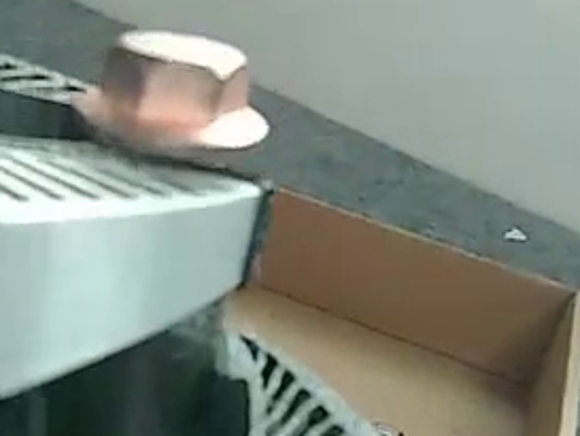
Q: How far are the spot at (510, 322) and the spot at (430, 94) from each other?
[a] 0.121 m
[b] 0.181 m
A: b
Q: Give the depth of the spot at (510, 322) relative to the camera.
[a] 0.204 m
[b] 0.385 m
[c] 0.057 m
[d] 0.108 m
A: b
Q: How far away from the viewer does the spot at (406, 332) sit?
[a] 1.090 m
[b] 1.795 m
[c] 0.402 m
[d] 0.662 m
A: c
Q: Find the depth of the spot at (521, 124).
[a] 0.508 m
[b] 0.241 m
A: a
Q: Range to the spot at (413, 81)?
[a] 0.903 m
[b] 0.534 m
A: b
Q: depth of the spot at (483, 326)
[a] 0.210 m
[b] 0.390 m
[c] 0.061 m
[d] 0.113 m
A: b
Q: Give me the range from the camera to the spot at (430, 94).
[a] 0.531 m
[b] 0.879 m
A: a
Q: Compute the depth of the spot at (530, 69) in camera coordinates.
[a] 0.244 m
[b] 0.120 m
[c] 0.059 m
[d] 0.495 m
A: d
